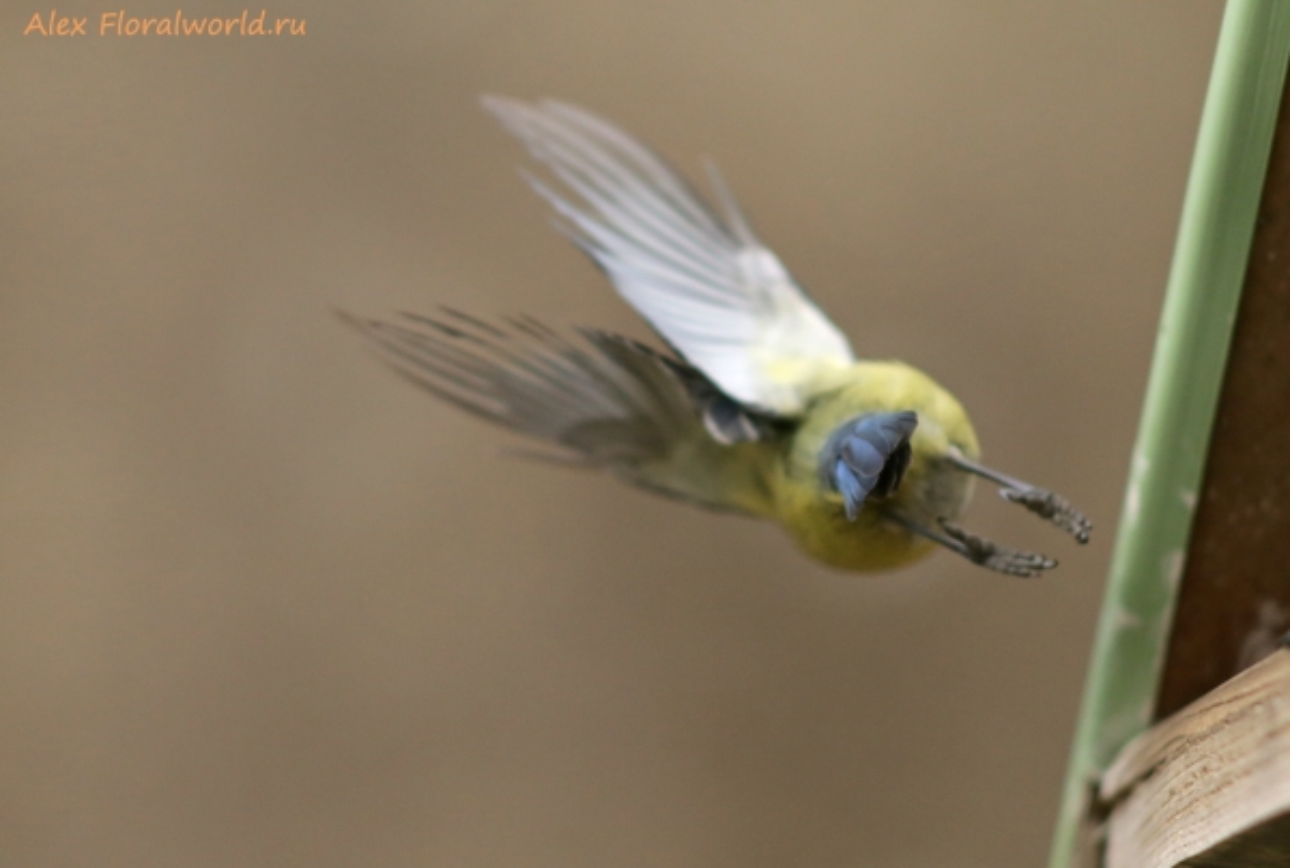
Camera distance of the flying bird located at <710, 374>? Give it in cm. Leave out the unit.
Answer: 27.7
